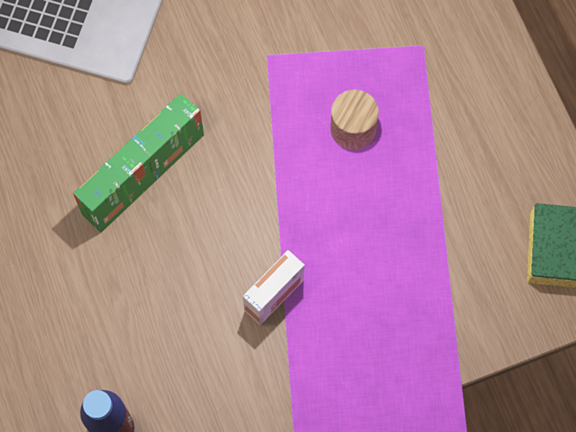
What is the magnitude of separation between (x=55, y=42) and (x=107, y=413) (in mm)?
536

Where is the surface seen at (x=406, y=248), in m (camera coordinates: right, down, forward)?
(0.146, 0.040, 1.704)

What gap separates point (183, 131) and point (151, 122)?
41mm

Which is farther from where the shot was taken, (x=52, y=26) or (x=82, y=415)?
(x=52, y=26)

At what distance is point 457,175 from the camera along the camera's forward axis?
1737mm

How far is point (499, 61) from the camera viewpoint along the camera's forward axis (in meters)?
1.79

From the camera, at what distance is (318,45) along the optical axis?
1795 mm

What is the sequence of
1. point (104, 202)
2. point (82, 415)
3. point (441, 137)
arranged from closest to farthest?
point (82, 415) < point (104, 202) < point (441, 137)

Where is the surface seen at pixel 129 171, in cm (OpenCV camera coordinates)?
(-19.0, -5.4, 165.1)

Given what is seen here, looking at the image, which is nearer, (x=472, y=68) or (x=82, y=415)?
(x=82, y=415)

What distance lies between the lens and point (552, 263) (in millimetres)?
1662

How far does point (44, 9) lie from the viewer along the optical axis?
1.80 m

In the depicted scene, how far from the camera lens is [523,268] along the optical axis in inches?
66.84

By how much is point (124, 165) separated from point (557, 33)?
1277 millimetres

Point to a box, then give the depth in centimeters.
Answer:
(273, 287), 161.8 centimeters

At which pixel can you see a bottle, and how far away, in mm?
(105, 412), 1489 mm

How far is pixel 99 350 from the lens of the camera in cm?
166.4

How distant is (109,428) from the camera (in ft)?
5.00

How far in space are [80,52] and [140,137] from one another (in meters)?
0.19
